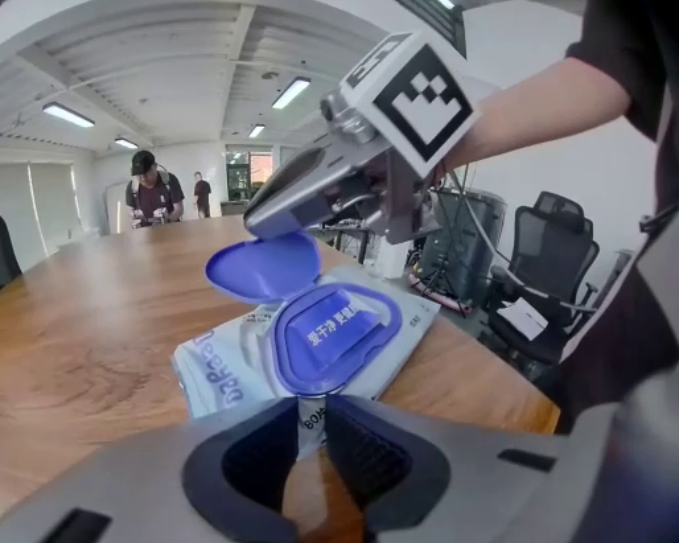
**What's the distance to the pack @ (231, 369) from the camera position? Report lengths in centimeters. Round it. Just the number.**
10

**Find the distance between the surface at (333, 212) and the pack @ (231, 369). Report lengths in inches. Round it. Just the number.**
5

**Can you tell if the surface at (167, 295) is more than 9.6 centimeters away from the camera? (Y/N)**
Y

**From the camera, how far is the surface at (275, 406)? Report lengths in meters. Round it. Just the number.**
0.08

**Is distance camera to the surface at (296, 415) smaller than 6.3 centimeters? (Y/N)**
N

